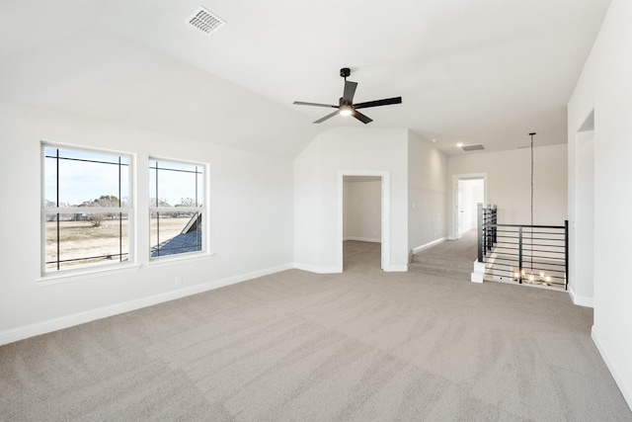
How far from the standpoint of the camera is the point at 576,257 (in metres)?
3.65

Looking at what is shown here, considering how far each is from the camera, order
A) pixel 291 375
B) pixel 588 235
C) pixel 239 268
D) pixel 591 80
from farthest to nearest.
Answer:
1. pixel 239 268
2. pixel 588 235
3. pixel 591 80
4. pixel 291 375

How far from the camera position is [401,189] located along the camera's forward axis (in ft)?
18.3

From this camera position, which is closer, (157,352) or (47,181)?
(157,352)

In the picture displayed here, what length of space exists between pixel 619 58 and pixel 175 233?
17.0 feet

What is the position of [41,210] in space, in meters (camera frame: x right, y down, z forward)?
(-2.98, -0.01, 2.97)

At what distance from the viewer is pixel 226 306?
12.1ft

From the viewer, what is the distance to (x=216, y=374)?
2205 millimetres

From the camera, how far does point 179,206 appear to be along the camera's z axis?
13.9ft

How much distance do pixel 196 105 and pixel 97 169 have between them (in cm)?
148

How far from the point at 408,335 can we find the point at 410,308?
0.78m

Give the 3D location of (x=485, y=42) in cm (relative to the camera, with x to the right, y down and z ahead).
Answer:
(165, -163, 265)

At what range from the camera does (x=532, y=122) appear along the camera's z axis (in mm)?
5094

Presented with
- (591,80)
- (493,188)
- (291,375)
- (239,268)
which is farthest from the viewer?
(493,188)

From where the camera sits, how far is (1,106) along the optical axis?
267 centimetres

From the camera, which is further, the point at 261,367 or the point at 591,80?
the point at 591,80

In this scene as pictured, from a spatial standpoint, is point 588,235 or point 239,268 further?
point 239,268

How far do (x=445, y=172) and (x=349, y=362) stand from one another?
726 cm

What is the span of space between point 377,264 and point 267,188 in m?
2.99

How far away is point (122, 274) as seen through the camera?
3.50 meters

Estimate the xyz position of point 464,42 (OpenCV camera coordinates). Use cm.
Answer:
(144, -163, 265)

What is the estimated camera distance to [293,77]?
11.0 feet

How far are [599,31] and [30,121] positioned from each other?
18.3 feet
